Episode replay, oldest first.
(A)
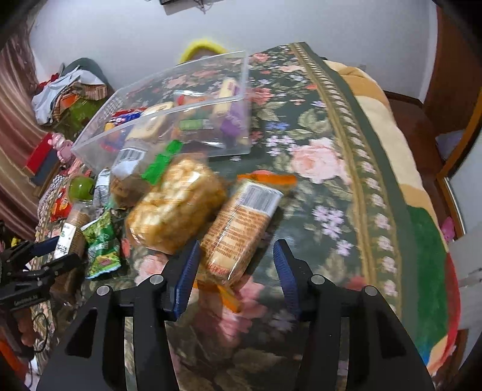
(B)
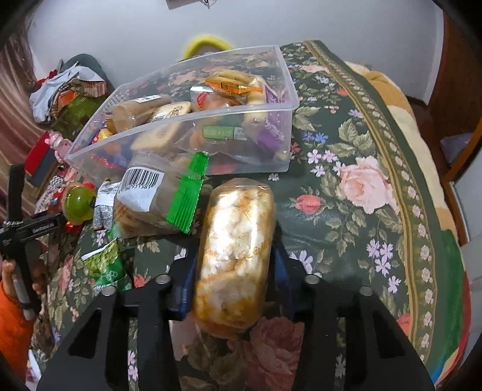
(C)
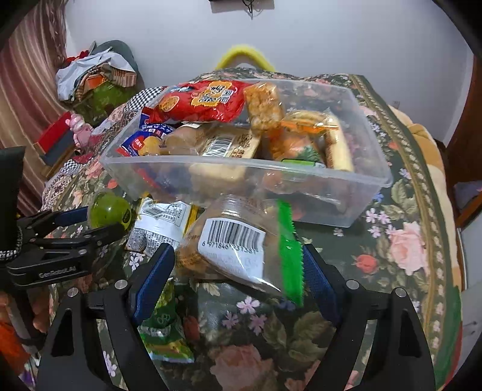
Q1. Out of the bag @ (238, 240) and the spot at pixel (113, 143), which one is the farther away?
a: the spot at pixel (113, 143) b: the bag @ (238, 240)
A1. a

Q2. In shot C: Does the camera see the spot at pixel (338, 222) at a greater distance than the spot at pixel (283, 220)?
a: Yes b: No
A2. a

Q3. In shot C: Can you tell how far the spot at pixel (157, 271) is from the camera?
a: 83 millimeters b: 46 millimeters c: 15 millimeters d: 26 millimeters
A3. a

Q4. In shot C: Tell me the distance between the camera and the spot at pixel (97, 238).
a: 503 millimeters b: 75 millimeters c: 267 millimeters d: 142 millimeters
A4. d

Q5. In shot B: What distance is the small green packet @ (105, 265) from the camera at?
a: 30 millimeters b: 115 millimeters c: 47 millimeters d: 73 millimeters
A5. b

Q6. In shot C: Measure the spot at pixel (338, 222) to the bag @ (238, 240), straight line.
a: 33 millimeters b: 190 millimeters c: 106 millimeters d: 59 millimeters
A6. c

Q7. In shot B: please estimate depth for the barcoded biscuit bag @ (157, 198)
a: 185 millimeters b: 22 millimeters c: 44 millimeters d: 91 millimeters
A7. d

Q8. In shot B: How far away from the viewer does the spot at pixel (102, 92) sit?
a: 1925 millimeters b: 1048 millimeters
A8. b

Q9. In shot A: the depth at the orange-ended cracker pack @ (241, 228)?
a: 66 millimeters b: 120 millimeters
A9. b

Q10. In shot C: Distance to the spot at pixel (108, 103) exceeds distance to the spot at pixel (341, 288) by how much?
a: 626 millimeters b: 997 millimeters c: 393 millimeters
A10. b

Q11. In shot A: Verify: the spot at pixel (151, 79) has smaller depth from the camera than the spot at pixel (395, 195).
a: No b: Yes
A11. a

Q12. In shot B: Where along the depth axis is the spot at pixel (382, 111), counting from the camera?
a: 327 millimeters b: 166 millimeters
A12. b

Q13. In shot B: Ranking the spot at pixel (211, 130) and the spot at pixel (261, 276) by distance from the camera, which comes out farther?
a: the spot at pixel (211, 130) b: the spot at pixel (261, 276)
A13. a

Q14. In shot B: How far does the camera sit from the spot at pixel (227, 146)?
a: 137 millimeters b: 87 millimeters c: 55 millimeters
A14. a

